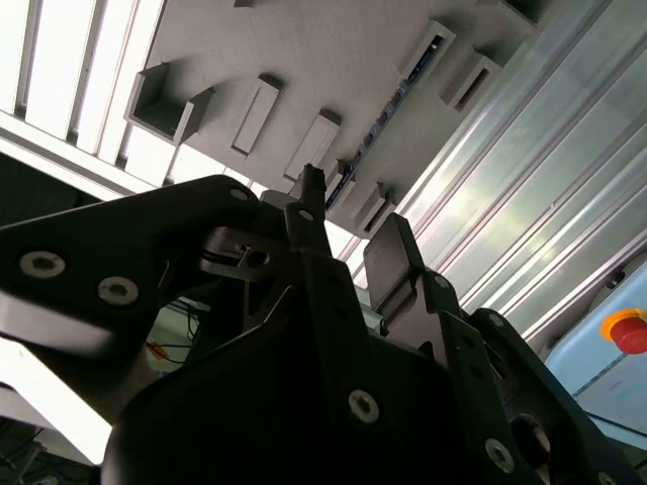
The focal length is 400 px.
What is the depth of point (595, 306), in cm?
33.2
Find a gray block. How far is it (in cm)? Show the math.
Location: (261, 98)
Edge pixels: (237, 151), (271, 78)
Size in the image = sqrt((271 - 237)**2 + (151 - 78)**2) = 81 px
Physical size ~ 5.6 cm
Distance = focal length * physical size / size in the image = 400 * 5.6 / 81 = 27.7 cm
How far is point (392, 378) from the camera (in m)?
0.08
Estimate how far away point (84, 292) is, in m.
0.06
